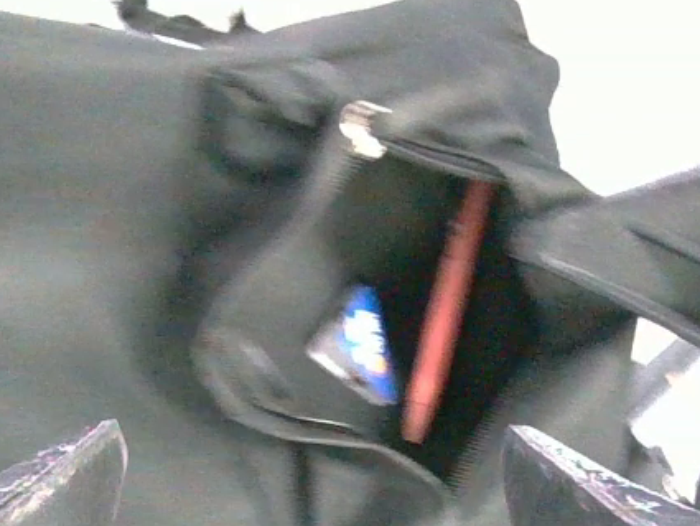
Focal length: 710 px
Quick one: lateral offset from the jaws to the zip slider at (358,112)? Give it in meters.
Right: 0.016 m
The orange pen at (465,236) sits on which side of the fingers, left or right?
Right
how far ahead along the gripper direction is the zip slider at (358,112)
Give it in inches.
Around 5.0 in
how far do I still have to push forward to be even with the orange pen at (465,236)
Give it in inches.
Around 6.1 in
